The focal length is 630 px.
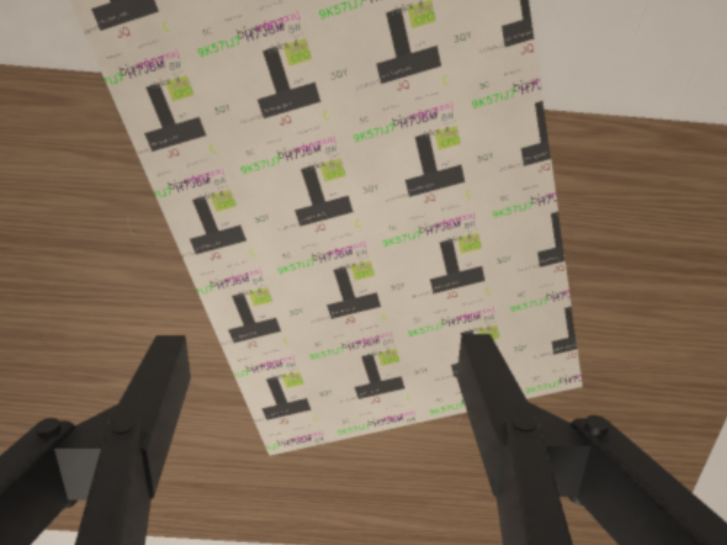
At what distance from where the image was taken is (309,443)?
1.380ft

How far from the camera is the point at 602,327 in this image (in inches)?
15.28

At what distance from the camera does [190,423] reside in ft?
1.34

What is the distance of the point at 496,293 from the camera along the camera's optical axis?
37.5cm

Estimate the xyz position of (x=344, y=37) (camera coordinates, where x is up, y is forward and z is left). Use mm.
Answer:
(115, 307, 10)

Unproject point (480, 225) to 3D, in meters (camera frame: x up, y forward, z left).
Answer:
(0.026, 0.355, -0.064)

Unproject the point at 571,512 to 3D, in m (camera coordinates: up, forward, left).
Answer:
(-0.172, 0.458, -0.148)

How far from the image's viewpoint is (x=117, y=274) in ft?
1.18

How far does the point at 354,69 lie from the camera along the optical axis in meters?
0.31

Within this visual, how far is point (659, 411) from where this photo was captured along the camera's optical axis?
419 mm

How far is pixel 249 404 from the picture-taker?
40.4 cm

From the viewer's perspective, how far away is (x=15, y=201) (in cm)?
33.7
